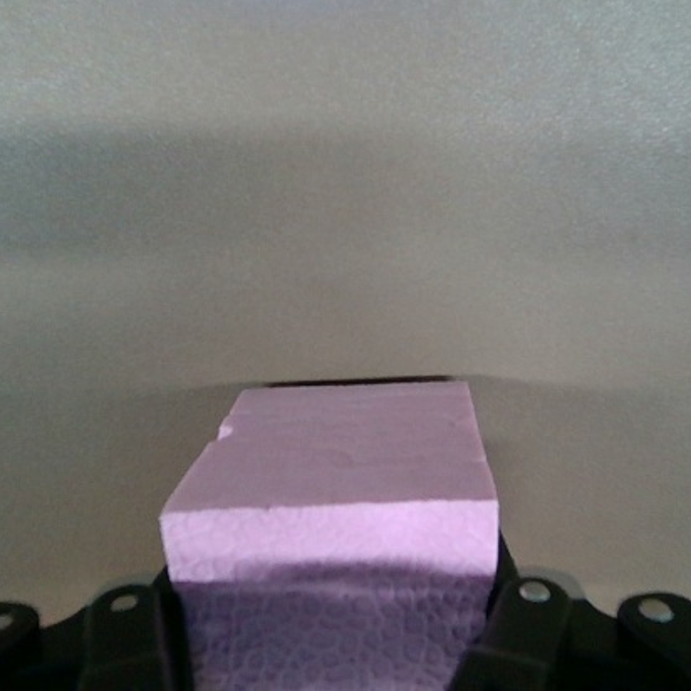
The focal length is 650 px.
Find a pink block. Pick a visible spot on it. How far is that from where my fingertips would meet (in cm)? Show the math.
Where the fingertips would meet: pixel (350, 527), depth ≈ 16.4 cm
Pink block: pixel (331, 527), depth ≈ 10.9 cm
Forward = object depth - fingertip depth = 10.9 - 16.4 = -5.5 cm
Right of the fingertips ≈ 0.0 cm
Down from the fingertips ≈ -2.0 cm
Total distance = √(forward² + right² + down²) = √((-5.5)² + 0.0² + (-2.0)²) = 5.9 cm
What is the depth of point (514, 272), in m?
0.167
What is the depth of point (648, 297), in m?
0.169
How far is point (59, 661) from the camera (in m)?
0.103
